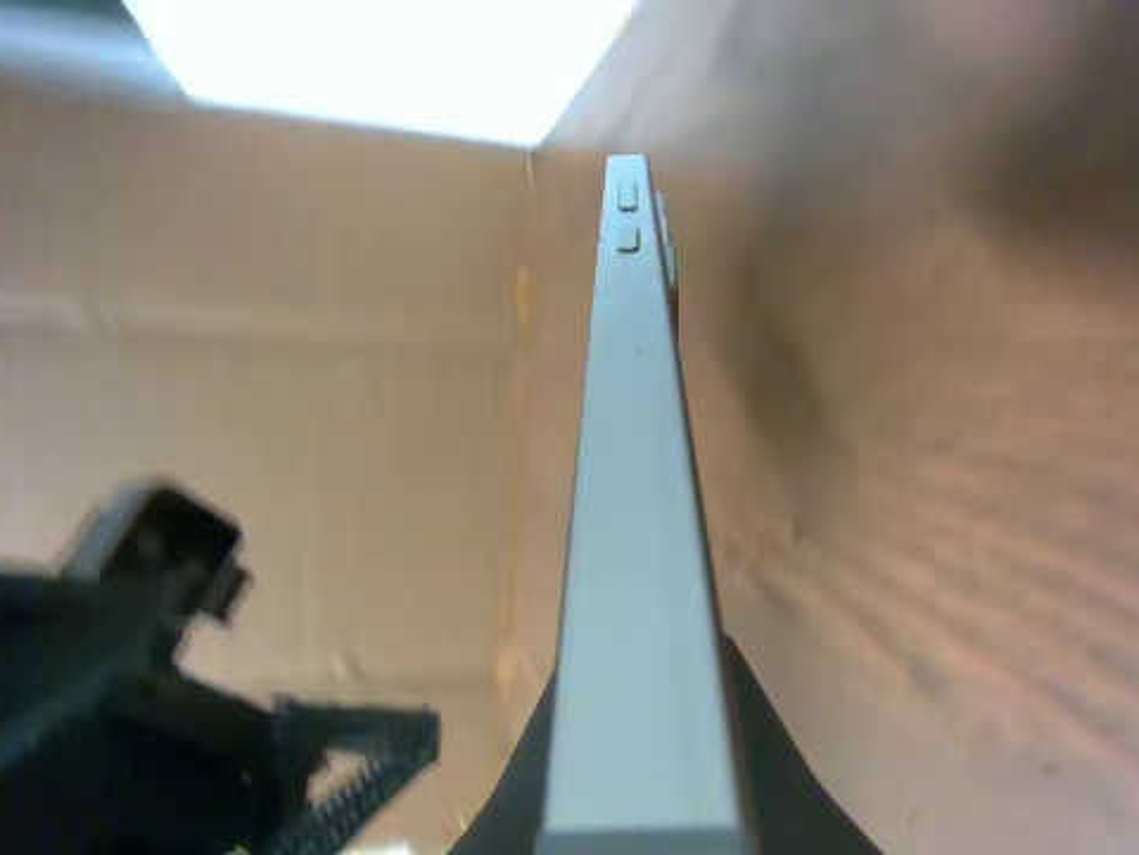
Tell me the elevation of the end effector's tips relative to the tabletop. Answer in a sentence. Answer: The drop is 12.6 cm.
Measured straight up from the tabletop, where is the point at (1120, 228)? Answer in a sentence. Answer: It's 0.0 cm up.
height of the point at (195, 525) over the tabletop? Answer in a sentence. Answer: It's 21.9 cm up.
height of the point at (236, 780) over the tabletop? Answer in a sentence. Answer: It's 19.7 cm up.
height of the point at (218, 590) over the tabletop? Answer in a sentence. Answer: Its height is 21.0 cm.
